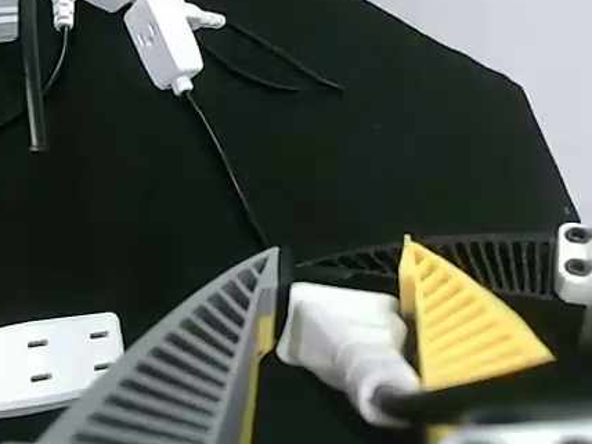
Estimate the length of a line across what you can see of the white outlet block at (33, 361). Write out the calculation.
True size ≈ 3.0 cm
Endpoints: (27, 323), (41, 410)
Apparent size = √((41 − 27)² + (410 − 323)²) = 88 px
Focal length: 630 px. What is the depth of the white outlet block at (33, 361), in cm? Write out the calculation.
Distance from the camera = focal length × true size / apparent size = 630 × 3.0 / 88 = 21.5 cm
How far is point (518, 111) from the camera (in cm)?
61.6
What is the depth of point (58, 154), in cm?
27.1
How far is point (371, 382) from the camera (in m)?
0.092
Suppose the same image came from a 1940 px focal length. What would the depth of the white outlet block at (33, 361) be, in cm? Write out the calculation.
Distance from the camera = focal length × true size / apparent size = 1940 × 3.0 / 88 = 66.1 cm
